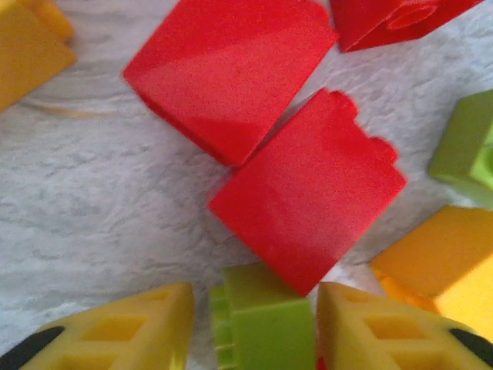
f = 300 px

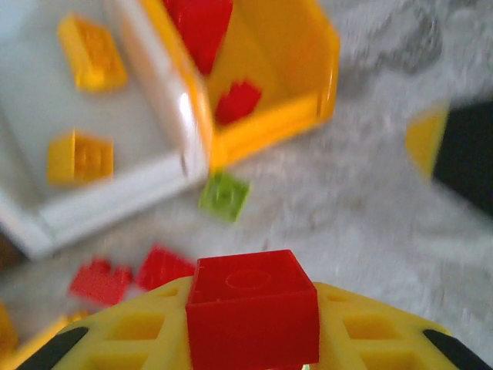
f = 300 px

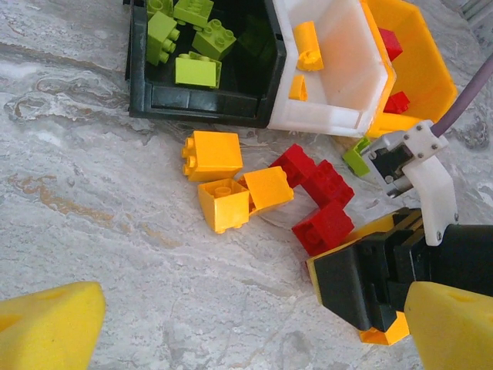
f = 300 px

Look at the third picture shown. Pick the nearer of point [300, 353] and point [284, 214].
Point [300, 353].
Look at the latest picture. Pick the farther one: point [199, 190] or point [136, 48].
Point [199, 190].
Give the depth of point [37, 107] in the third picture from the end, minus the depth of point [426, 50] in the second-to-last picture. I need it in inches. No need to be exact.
-10 inches.
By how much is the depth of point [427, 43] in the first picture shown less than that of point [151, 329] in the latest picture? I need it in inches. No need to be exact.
4 inches.
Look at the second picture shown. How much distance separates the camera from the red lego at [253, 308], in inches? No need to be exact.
3 inches.
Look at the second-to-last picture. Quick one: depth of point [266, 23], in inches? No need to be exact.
11 inches.
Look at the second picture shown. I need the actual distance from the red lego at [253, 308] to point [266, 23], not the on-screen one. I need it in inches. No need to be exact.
10 inches.
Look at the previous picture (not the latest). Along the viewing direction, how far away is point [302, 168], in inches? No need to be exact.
11 inches.
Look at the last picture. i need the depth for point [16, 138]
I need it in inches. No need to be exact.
8 inches.
